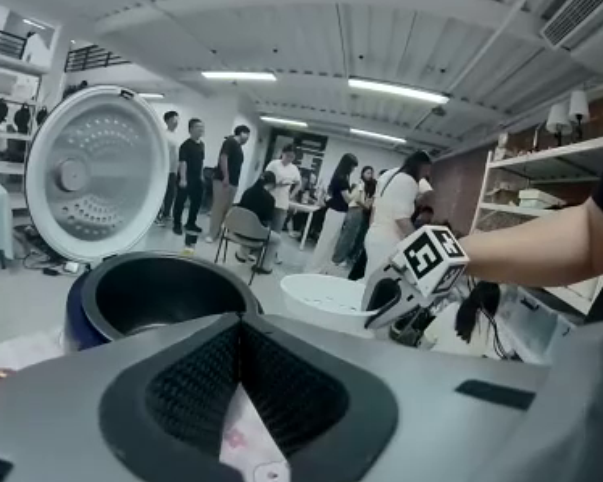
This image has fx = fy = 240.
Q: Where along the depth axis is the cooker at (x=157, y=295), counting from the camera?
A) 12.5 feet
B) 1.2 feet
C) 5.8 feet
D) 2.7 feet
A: B
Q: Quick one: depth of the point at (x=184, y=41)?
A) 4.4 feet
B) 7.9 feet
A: B
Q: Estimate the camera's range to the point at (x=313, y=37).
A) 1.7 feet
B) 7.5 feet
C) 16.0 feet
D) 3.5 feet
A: B
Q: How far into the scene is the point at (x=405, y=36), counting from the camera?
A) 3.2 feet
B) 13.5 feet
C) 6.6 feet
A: C
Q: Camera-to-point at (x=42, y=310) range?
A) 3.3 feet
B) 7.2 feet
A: A
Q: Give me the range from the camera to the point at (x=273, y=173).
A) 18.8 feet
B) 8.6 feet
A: B
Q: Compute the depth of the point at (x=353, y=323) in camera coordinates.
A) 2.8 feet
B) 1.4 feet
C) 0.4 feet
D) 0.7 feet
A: B
